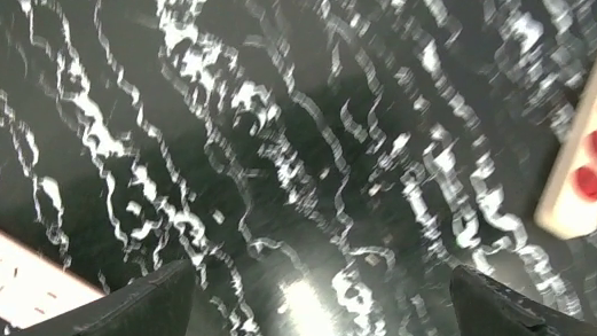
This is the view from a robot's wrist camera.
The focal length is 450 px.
Operator: Suppose the picture is rotated 360 degrees. Which side of the gripper would the white power strip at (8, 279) then be on, right or left?
A: left
B: right
Robot: A
Operator: If this image is rotated 90 degrees counterclockwise, would the white power strip end up below or above the gripper?
A: above
B: below
Robot: B
